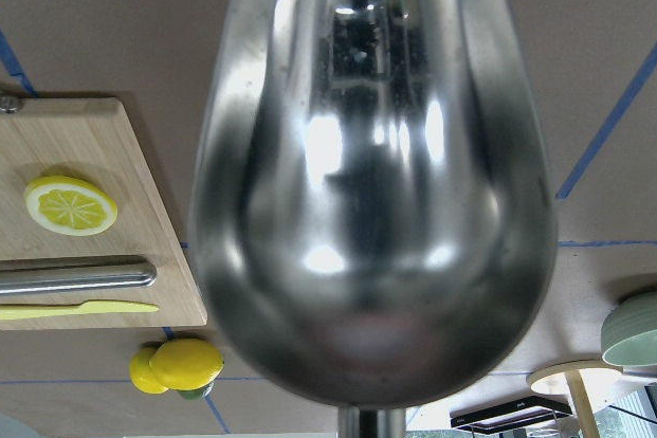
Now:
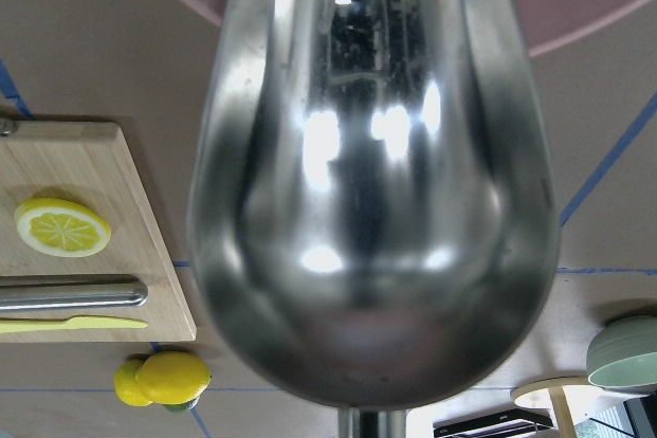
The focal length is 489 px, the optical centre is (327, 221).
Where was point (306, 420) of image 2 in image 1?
[322, 411]
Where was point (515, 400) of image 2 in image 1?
[532, 386]
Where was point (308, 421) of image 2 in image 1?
[324, 412]
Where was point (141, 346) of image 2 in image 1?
[154, 332]
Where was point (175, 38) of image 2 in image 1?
[169, 8]
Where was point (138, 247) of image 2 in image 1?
[144, 226]
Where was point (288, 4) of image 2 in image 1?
moved
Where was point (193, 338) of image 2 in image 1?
[203, 322]
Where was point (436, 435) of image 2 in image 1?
[453, 425]
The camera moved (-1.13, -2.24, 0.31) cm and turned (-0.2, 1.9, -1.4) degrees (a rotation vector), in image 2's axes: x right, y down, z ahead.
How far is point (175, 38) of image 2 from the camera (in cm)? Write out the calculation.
Same point in image 1: (169, 8)
Lens distortion: small
Corrected for the turn = (169, 8) rotated by (0.2, -1.9, 1.4) degrees = (156, 0)
Disparity in y = 0 − 38 = -38 px
Pixels from centre = 0 − 221 = -221 px
Depth = (focal length × move down − pixels from centre × move ahead) ÷ disparity = (489 × (-2.24) − (-221) × 0.31) ÷ (-38) = (-1095.36 − (-68.51)) ÷ (-38) = -1026.85 ÷ (-38) = 27.0 cm
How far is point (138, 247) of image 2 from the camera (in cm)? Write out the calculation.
Same point in image 1: (144, 226)
Lens distortion: small
Corrected for the turn = (144, 226) rotated by (0.2, -1.9, 1.4) degrees = (125, 220)
Disparity in y = 220 − 247 = -27 px
Pixels from centre = 220 − 221 = -1 px
Depth = (focal length × move down − pixels from centre × move ahead) ÷ disparity = (489 × (-2.24) − (-1) × 0.31) ÷ (-27) = (-1095.36 − (-0.31)) ÷ (-27) = -1095.05 ÷ (-27) = 40.6 cm
